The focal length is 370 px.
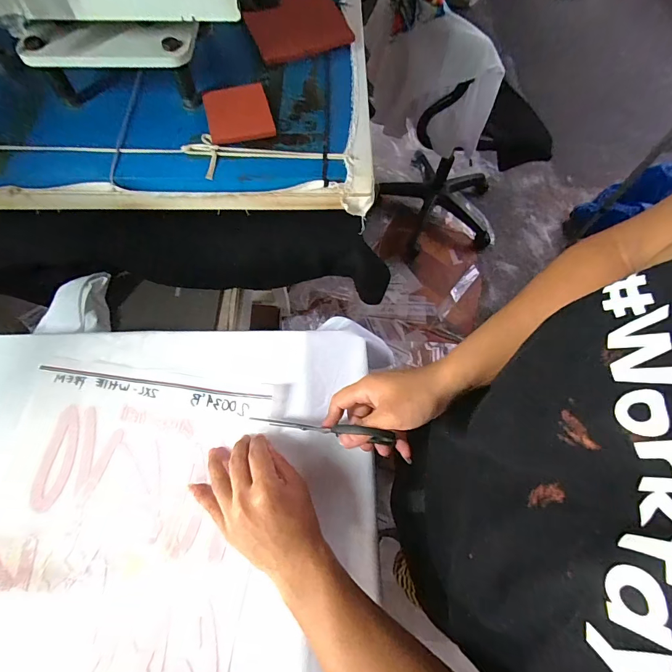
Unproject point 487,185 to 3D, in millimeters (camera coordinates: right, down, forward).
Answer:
(680, -672, 1675)

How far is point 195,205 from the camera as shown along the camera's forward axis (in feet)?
1.517

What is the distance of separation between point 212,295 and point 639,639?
1.902 feet

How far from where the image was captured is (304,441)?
16.91 inches

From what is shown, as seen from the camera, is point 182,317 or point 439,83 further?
point 439,83

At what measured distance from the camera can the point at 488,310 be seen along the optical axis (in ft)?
4.758

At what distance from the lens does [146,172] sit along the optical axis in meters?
0.436

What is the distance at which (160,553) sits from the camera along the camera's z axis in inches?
14.95

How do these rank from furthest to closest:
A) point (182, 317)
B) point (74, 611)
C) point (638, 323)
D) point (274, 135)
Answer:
point (182, 317)
point (274, 135)
point (74, 611)
point (638, 323)

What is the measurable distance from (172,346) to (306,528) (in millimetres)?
275

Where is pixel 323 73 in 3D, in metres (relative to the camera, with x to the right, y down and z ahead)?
(-0.017, -0.357, 0.508)

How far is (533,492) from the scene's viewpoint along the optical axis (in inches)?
10.08

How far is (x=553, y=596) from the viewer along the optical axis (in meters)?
0.206

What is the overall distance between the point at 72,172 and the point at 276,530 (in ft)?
1.493

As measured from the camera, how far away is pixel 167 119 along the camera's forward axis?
1.531 ft

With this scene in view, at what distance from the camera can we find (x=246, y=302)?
2.032 ft

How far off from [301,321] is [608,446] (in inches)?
43.10

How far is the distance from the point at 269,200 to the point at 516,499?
0.401 meters

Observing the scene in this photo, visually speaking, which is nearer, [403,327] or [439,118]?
[439,118]

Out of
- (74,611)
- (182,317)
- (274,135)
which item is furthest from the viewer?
(182,317)

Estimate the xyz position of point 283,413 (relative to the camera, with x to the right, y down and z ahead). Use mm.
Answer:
(-62, 91, 437)

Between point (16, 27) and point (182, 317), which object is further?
point (182, 317)

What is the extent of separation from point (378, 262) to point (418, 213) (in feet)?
3.689
